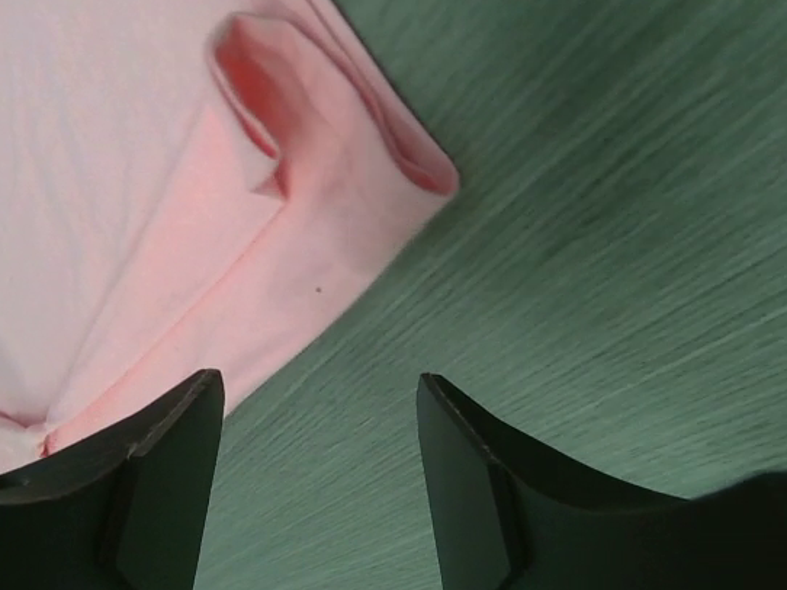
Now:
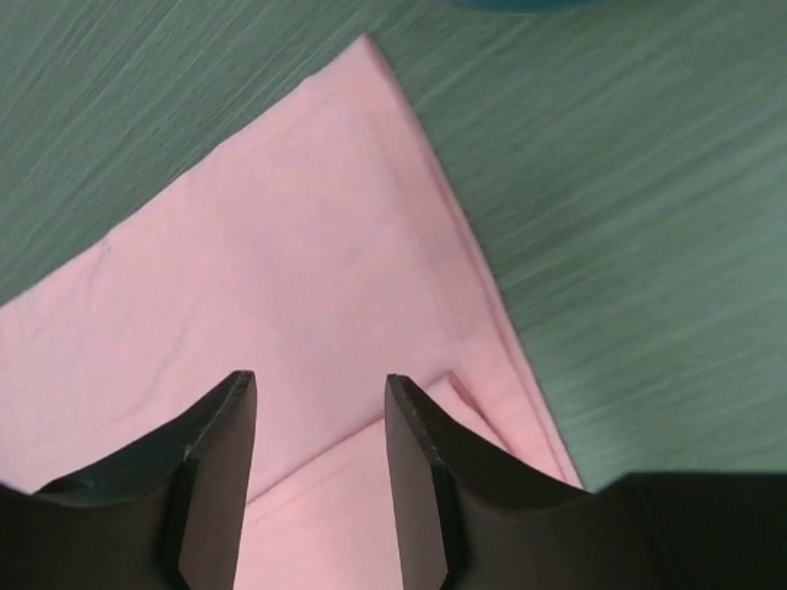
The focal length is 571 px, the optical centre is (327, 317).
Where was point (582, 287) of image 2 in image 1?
[628, 169]
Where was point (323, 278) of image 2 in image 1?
[293, 233]
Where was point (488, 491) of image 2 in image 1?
on the gripper
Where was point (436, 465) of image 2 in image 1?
on the gripper
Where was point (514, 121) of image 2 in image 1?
out of view
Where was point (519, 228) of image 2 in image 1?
[513, 103]
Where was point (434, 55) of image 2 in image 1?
out of view
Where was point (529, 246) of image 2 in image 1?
[533, 126]
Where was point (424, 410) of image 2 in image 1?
on the gripper
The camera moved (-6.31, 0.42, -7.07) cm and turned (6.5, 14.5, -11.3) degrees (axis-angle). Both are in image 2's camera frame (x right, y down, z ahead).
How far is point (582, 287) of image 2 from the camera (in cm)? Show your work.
Same point in image 1: (628, 169)
Lens distortion: small
Corrected for the turn = (628, 169) rotated by (-6.5, -14.5, 11.3) degrees = (473, 288)
Shift in x = 473 - 582 = -109 px
Pixels from centre = 473 - 327 = 146 px
Depth = (focal length × move right - pixels from centre × move ahead) / shift = (571 × (-6.31) - 146 × (-7.07)) / (-109) = (-3603.01 - (-1032.22)) / (-109) = -2570.79 / (-109) = 23.6 cm
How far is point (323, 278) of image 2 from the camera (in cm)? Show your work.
Same point in image 1: (293, 233)
Lens distortion: small
Corrected for the turn = (293, 233) rotated by (-6.5, -14.5, 11.3) degrees = (156, 276)
Shift in x = 156 - 323 = -167 px
Pixels from centre = 156 - 327 = -171 px
Depth = (focal length × move right - pixels from centre × move ahead) / shift = (571 × (-6.31) - (-171) × (-7.07)) / (-167) = (-3603.01 - 1208.97) / (-167) = -4811.98 / (-167) = 28.8 cm
